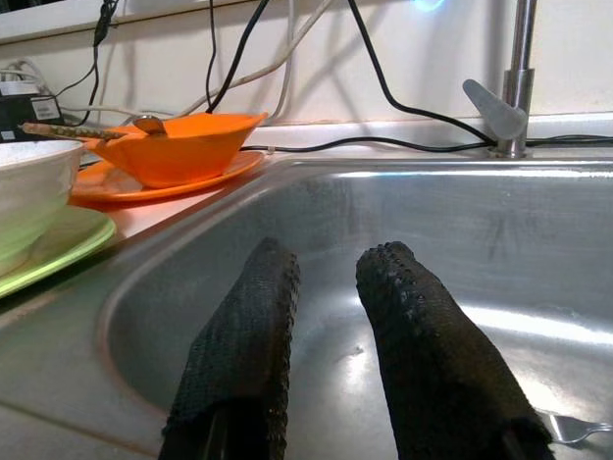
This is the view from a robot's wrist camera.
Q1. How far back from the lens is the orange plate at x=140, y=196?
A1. 0.364 metres.

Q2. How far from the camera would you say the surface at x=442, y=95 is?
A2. 0.473 metres.

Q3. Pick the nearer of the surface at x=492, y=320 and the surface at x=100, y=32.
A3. The surface at x=492, y=320.

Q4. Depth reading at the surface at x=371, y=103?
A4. 0.509 metres.

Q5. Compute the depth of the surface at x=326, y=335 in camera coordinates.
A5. 0.434 metres.

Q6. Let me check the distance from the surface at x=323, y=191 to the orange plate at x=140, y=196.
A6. 0.183 metres.

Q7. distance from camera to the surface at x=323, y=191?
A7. 0.426 metres.

